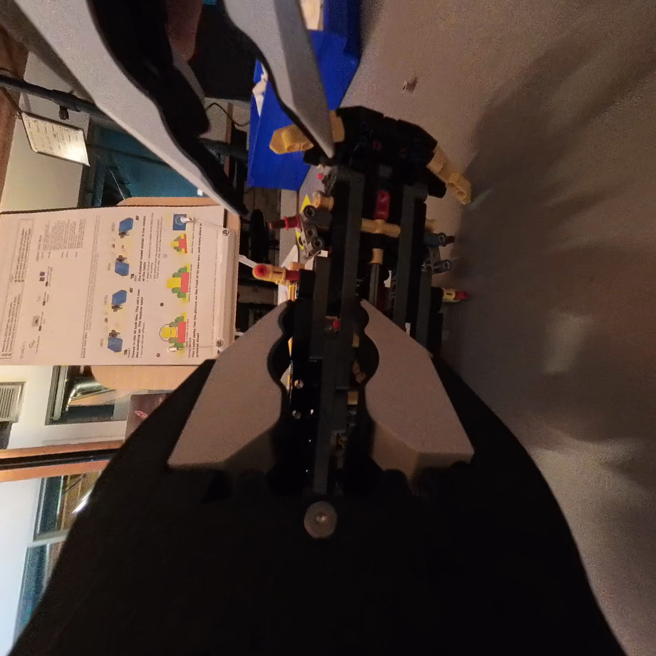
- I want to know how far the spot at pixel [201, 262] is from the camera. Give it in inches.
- 18.9 in.
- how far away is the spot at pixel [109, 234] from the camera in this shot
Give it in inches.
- 19.3 in.
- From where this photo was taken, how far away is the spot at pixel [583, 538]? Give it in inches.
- 4.4 in.
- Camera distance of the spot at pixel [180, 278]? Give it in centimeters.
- 47.7 cm.
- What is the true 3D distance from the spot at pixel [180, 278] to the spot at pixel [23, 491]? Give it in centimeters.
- 416.0 cm.
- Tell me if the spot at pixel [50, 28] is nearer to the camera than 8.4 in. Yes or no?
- Yes.
